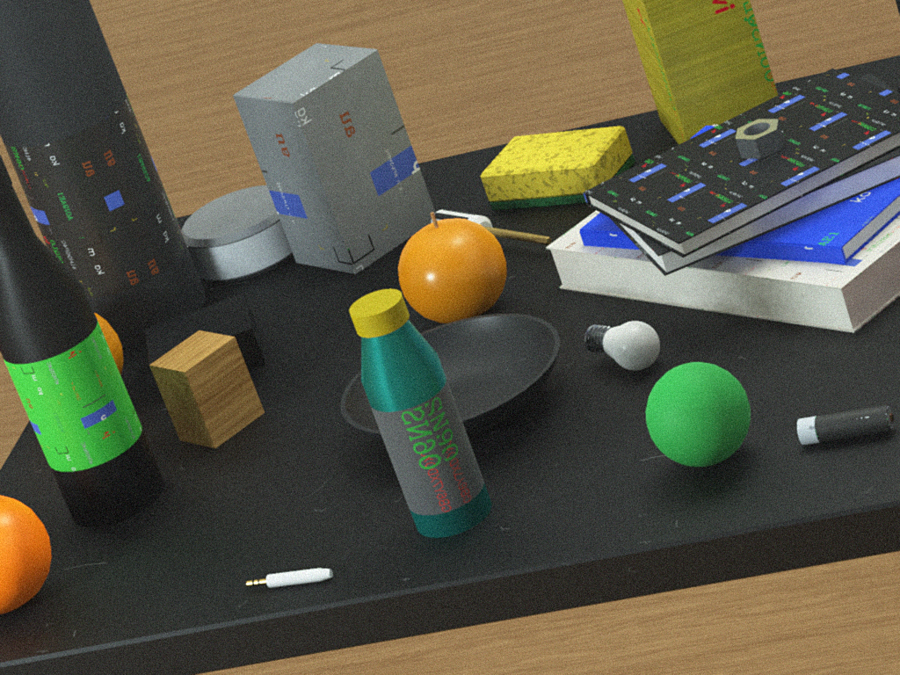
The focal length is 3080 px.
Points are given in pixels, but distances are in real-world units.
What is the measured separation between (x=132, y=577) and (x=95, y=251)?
0.336 meters

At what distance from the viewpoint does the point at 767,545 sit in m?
1.605

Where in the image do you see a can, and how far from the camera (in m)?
(236,236), 2.098 m

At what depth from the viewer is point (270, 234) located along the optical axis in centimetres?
210.3

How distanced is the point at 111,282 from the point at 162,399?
11.3cm

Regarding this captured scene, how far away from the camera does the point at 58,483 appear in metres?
1.851

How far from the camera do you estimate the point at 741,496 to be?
1.635 metres

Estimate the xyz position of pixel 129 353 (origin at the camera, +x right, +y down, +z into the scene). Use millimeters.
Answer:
(-215, 11, 2065)

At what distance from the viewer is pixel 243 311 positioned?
1.994m

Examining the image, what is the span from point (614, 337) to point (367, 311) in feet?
0.652

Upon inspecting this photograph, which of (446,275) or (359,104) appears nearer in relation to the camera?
(446,275)

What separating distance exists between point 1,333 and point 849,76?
0.550m

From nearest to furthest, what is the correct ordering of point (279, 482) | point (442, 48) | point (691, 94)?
point (279, 482) < point (691, 94) < point (442, 48)

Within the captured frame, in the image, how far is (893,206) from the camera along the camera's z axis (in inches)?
71.03

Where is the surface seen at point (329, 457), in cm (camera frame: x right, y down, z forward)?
(-7.2, 7.1, 183.2)

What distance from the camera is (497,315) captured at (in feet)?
6.120

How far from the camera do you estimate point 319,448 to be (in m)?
1.846

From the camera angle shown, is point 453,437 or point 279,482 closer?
point 453,437

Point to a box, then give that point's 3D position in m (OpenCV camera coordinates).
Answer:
[336, 156], at (-0.075, -0.120, 2.036)
